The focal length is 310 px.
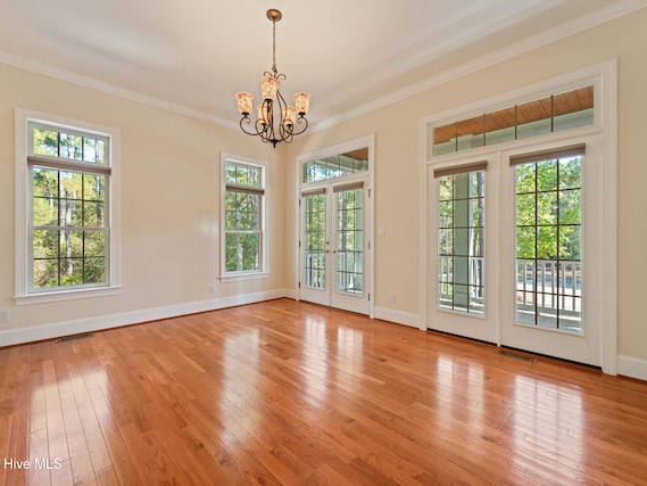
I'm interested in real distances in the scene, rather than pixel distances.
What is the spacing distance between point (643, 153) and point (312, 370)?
11.0 ft

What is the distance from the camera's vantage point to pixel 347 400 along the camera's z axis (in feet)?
7.46

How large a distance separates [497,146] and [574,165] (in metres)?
0.73

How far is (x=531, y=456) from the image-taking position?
169cm

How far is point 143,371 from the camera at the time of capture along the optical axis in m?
2.76

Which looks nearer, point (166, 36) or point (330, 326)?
point (166, 36)

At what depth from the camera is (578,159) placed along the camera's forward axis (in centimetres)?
291

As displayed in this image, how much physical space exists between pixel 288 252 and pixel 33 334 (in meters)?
3.75

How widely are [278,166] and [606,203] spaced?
15.9 feet

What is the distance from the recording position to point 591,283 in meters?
2.84

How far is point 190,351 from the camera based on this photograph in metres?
3.26

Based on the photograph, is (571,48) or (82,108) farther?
(82,108)

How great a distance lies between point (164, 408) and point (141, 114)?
12.9 ft

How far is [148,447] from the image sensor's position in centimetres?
175

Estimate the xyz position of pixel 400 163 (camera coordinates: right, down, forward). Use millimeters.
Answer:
(1059, -1090, 4242)

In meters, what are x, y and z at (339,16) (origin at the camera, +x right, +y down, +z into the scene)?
(0.15, -2.09, 2.86)

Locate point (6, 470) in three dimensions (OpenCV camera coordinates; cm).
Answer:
(-163, 117, 157)

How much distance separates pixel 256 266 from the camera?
18.9 ft

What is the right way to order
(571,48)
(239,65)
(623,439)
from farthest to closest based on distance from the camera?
(239,65), (571,48), (623,439)

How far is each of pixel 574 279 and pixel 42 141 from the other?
19.6 ft

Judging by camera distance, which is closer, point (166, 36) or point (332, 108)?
point (166, 36)

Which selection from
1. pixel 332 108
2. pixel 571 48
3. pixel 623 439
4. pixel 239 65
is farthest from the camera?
pixel 332 108

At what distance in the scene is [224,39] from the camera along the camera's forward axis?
3134 mm
